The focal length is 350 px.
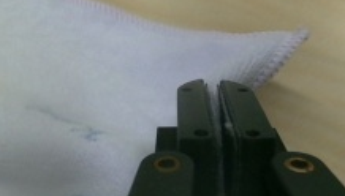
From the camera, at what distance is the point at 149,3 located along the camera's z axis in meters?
0.176

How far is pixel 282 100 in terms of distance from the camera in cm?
14.4

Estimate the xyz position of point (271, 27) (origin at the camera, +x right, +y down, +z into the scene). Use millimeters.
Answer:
(49, -35, 167)

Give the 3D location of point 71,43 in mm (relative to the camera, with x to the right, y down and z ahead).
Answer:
(-47, -26, 162)

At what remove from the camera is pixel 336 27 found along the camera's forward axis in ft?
0.543

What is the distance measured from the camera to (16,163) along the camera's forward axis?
0.116 metres

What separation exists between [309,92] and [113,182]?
0.091m

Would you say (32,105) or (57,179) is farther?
(32,105)

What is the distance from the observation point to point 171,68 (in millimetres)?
149

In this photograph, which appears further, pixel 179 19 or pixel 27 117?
pixel 179 19

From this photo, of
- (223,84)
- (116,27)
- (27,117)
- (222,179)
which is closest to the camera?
(222,179)

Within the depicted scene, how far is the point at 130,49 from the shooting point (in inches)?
6.29

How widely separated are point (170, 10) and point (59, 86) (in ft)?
0.220

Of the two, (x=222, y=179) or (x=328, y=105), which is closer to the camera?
(x=222, y=179)

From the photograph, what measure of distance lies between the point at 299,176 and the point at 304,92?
0.290 ft

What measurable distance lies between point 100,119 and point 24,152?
0.029 metres

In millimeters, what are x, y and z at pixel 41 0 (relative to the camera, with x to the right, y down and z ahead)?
(-66, -50, 175)

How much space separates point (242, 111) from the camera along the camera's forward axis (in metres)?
0.088

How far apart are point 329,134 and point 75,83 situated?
10.7cm

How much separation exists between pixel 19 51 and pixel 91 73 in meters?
0.038

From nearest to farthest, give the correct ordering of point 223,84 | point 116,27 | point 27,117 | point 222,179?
1. point 222,179
2. point 223,84
3. point 27,117
4. point 116,27

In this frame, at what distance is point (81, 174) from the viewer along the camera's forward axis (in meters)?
0.114

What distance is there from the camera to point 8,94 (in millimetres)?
143
